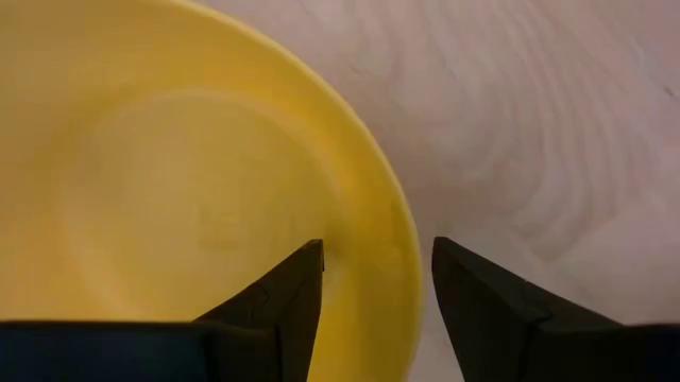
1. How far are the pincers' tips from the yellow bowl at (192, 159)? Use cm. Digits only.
6.7
